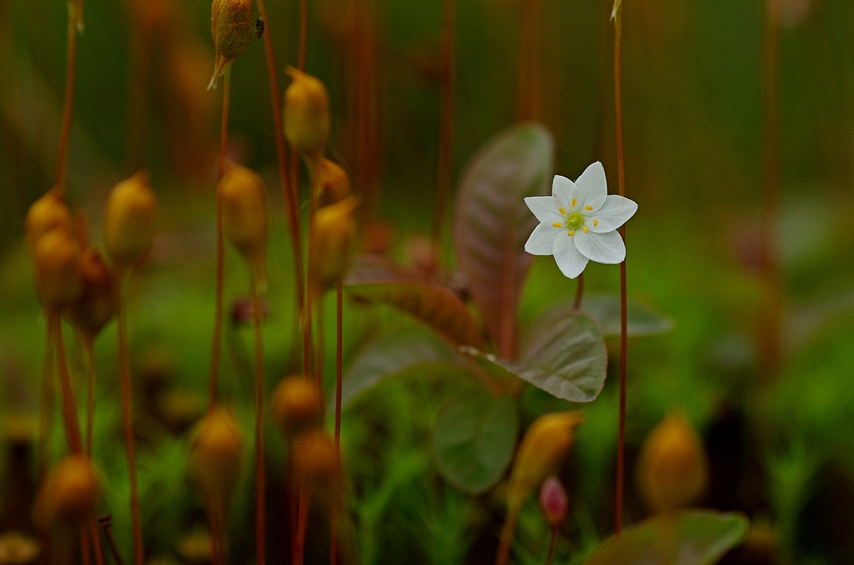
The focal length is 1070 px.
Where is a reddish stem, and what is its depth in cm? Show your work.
Position in the image: (622, 270)
Edges: (618, 9), (618, 534)
Span in pixels = 534 − 9 = 525 px
Physical span ≈ 6.4 cm
Depth = focal length × physical span ÷ span in pixels = 1070 × 6.4 ÷ 525 = 13.0 cm
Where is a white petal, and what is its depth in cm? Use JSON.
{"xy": [601, 247], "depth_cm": 13.5}
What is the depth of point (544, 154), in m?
0.195
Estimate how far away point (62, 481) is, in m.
0.115
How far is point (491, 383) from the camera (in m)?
0.178
